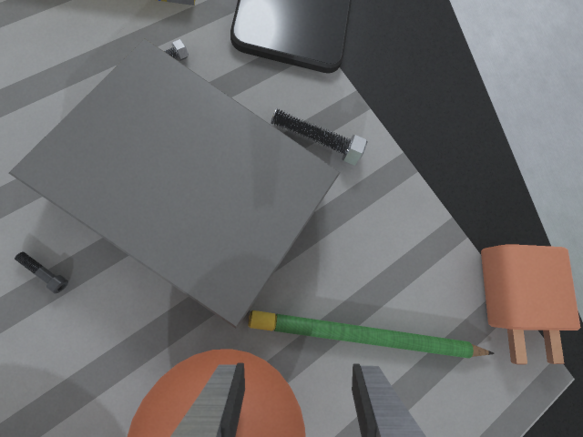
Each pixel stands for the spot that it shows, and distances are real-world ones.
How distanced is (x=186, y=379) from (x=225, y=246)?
0.175 feet

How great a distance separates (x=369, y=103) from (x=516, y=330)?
15.5cm

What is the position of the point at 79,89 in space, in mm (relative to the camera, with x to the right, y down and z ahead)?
(-116, -71, 187)

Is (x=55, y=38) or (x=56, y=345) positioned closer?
(x=56, y=345)

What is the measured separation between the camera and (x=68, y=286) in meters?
0.165

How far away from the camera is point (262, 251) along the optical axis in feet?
0.491

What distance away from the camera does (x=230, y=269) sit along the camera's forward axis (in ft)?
0.478

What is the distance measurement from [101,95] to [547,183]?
1.211 m

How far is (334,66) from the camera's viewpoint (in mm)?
208

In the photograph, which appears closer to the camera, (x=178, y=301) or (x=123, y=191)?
(x=123, y=191)

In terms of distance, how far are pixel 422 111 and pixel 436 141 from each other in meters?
0.022

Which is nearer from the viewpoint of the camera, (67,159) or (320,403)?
(67,159)

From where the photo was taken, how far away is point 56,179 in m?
0.143

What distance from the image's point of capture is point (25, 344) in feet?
0.514

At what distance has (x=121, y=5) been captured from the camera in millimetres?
202

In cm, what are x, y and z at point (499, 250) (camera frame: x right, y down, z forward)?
(11.3, 1.8, 18.5)

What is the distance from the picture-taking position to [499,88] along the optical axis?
3.495 feet

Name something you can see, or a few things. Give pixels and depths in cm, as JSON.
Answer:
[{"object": "bolt", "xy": [329, 138], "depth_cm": 19.1}, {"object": "charger", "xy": [530, 295], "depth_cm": 17.6}, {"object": "pen", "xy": [363, 335], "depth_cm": 17.3}, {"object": "box", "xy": [180, 179], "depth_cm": 15.1}]
